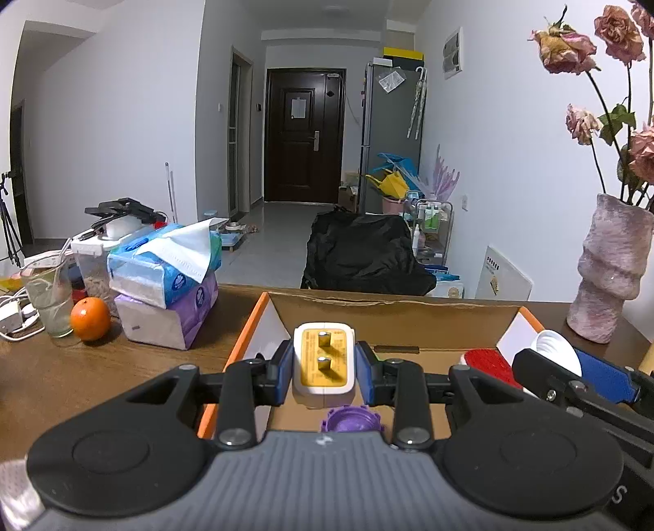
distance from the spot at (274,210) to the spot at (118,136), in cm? Around 232.6 centimetres.
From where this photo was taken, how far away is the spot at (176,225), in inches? Around 15.7 inches.
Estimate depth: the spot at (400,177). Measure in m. Around 2.383 metres.
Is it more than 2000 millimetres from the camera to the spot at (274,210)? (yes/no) Yes.
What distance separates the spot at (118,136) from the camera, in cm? Around 216.6 centimetres.
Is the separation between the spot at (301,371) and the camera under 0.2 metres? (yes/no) Yes.
